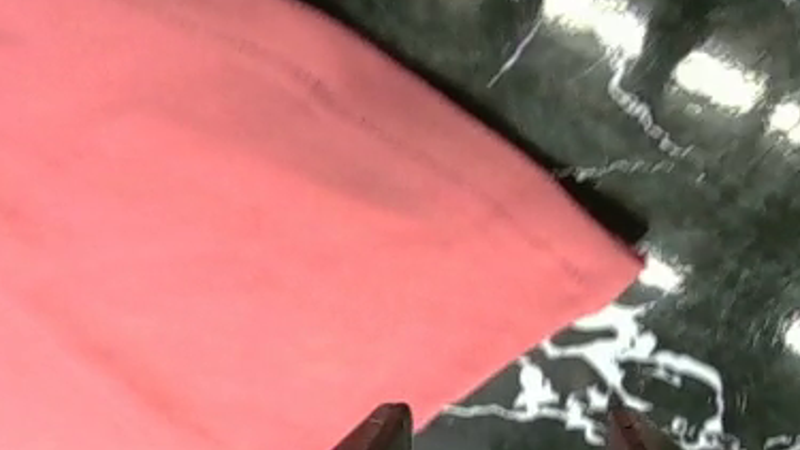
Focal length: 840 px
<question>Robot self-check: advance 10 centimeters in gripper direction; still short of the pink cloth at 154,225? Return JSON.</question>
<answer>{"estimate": false}</answer>
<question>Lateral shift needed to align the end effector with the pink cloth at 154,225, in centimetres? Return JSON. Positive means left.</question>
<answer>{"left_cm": 8.4}</answer>
